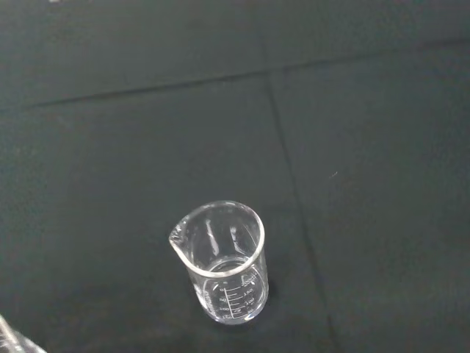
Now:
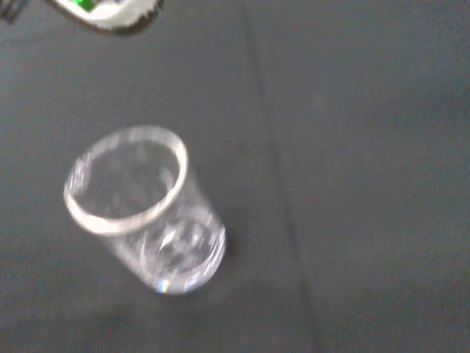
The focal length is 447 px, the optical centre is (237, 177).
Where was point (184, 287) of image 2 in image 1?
[242, 319]
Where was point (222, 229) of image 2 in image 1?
[266, 276]
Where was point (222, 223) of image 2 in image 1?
[267, 272]
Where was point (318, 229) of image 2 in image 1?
[339, 278]
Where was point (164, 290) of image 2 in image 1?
[223, 321]
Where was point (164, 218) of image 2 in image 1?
[248, 268]
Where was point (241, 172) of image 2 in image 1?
[276, 229]
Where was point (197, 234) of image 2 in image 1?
[259, 280]
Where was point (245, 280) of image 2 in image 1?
[287, 315]
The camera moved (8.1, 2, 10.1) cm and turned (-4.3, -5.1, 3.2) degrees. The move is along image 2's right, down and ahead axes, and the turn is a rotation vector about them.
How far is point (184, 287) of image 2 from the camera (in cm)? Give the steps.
In image 1: (242, 319)
Lens distortion: small
Corrected for the turn = (242, 319) rotated by (4.3, 5.1, -3.2) degrees = (288, 282)
Shift in x = 288 - 184 = 104 px
Pixels from centre = 288 - 237 = 51 px
Depth = (focal length * move right - pixels from centre * move ahead) / shift = (447 * 8.1 - 51 * 10.1) / 104 = (3620.7 - 515.1) / 104 = 3105.6 / 104 = 29.9 cm
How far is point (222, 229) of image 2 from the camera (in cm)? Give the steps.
In image 1: (266, 276)
Lens distortion: small
Corrected for the turn = (266, 276) rotated by (4.3, 5.1, -3.2) degrees = (310, 239)
Shift in x = 310 - 222 = 88 px
Pixels from centre = 310 - 237 = 73 px
Depth = (focal length * move right - pixels from centre * move ahead) / shift = (447 * 8.1 - 73 * 10.1) / 88 = (3620.7 - 737.3) / 88 = 2883.4 / 88 = 32.8 cm
